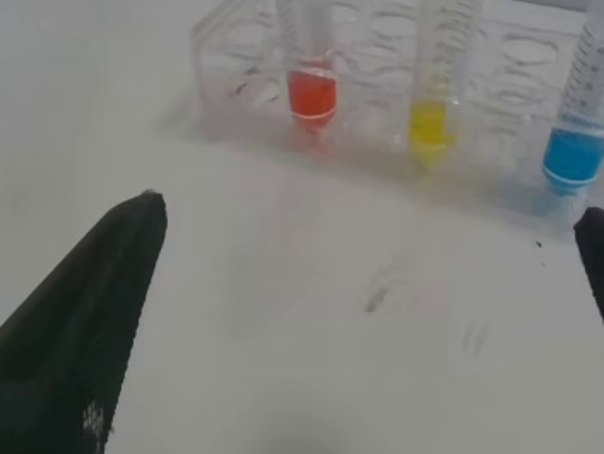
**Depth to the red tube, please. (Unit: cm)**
around 31.6 cm

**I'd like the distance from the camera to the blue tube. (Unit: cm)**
around 26.6 cm

